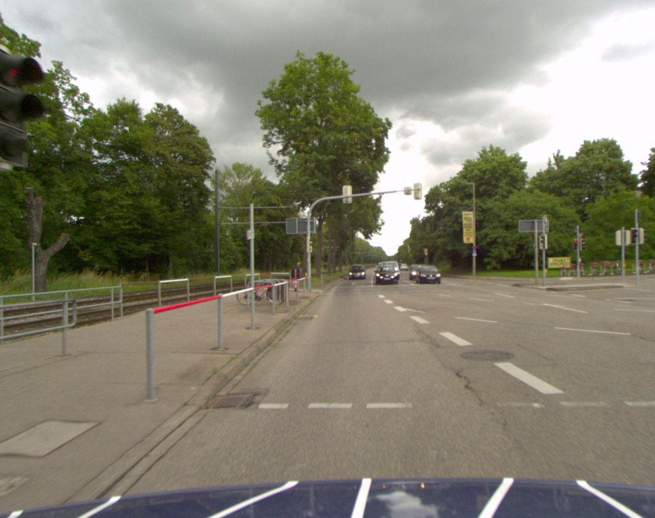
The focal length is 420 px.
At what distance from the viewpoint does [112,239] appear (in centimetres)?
3065

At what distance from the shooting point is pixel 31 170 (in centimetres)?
2711

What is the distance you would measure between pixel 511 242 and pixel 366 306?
35.3 meters

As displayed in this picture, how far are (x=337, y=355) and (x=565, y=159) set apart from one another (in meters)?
54.0

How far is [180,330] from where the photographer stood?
10591 mm

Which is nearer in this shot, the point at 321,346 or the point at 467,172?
the point at 321,346

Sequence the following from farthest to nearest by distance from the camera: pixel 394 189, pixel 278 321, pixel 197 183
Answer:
pixel 197 183 > pixel 394 189 > pixel 278 321

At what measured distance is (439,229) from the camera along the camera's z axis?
58.6m

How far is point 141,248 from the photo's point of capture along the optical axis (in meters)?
30.5

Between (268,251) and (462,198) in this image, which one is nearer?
(462,198)

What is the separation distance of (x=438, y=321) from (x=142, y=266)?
32.6 meters

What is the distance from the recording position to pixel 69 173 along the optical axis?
28.7 metres

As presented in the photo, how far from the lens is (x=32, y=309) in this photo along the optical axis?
17999mm

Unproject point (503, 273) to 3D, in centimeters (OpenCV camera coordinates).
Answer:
(1742, 148, 3962)

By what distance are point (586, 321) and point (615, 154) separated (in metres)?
50.1

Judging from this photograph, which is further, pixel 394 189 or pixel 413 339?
pixel 394 189

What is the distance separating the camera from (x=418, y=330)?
9651 mm

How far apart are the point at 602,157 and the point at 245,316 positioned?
161 feet

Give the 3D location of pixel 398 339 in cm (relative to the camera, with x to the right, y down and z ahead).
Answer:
(152, 168, 864)

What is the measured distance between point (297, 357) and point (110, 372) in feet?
9.77

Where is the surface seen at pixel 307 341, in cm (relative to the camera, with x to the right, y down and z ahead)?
(-42, 189, 956)

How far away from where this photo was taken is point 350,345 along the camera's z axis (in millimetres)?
8670

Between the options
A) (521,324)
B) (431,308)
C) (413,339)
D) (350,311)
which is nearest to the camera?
(413,339)
